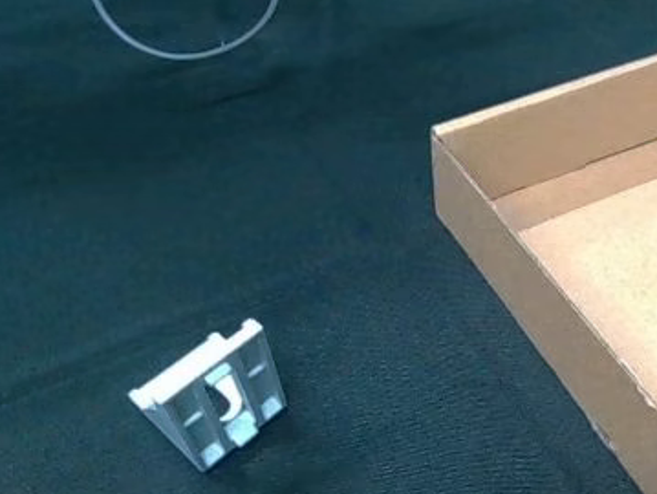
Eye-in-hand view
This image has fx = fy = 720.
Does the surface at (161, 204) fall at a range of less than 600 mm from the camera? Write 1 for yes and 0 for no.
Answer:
1
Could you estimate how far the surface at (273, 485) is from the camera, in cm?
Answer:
around 21.1 cm
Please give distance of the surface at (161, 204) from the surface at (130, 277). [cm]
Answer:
around 4.2 cm
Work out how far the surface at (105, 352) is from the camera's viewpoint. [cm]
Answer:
around 25.8 cm
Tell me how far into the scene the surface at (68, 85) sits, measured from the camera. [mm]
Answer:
around 390 mm
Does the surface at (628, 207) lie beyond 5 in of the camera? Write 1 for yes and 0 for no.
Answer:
1
